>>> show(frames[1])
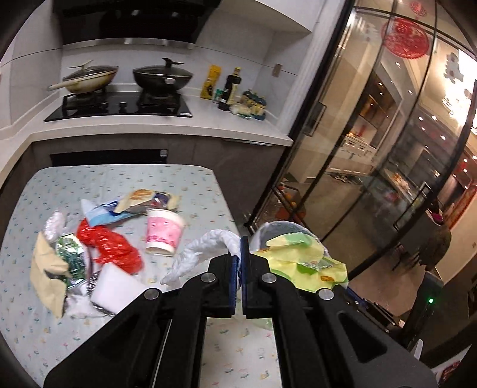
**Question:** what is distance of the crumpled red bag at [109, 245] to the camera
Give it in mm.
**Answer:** 249mm.

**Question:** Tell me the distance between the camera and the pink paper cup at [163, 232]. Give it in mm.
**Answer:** 325mm.

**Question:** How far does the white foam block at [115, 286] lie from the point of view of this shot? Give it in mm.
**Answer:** 192mm.

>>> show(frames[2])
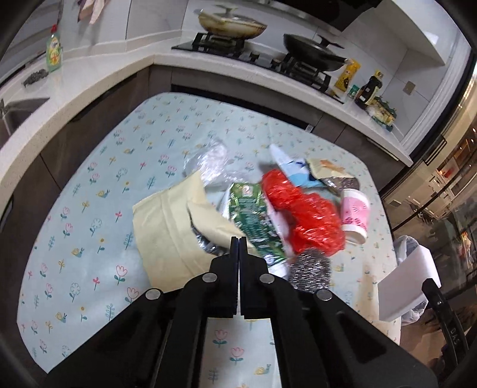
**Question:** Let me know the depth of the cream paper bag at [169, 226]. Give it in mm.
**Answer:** 177mm.

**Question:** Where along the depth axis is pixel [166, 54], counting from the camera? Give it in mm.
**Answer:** 465mm.

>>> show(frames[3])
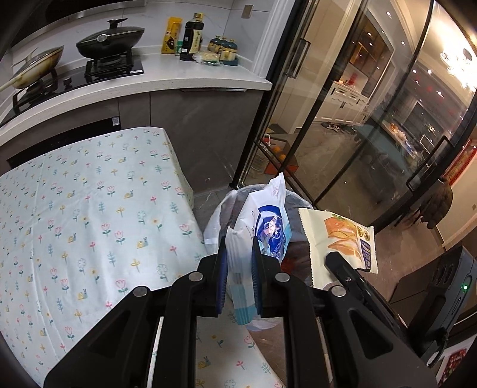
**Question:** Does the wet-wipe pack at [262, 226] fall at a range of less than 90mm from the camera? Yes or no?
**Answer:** No.

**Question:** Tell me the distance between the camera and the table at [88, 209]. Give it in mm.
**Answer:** 243mm.

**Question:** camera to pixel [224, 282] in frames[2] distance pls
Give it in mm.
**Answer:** 80mm.

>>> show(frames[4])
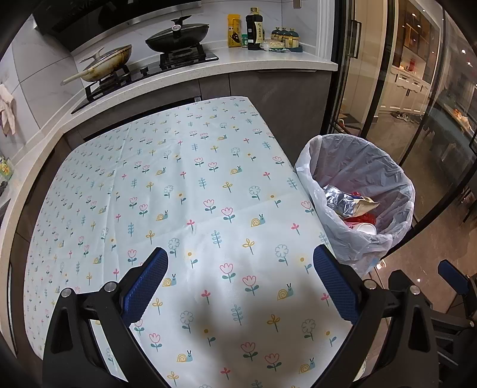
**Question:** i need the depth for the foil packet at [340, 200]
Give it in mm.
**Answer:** 313mm.

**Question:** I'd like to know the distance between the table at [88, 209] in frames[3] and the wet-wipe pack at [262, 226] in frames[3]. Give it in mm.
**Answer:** 297mm.

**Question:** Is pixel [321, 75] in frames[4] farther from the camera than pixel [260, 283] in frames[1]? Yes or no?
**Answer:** Yes.

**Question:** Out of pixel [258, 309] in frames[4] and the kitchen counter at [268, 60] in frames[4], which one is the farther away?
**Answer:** The kitchen counter at [268, 60] in frames[4].

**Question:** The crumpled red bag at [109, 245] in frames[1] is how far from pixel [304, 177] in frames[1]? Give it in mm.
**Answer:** 957mm.

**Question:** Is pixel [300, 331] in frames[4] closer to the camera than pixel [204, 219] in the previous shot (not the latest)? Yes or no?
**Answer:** Yes.

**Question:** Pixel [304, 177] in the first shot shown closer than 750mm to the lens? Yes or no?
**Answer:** No.

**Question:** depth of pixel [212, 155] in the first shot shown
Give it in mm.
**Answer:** 847mm.

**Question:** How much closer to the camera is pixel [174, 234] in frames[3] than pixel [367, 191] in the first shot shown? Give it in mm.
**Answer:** 381mm.

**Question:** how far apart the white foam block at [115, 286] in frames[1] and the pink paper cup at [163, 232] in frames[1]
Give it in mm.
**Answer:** 148mm.

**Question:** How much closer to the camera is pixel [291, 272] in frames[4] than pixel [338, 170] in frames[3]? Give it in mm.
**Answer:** 439mm.

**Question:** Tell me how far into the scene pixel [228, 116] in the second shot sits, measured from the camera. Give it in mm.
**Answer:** 415mm.

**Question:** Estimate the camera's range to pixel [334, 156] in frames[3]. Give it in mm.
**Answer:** 632mm.

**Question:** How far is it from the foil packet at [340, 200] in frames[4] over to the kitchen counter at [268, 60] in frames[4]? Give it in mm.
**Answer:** 603mm.

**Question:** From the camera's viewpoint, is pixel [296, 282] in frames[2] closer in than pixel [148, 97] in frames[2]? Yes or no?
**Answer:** Yes.

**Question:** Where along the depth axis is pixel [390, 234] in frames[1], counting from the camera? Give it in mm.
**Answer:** 527mm.

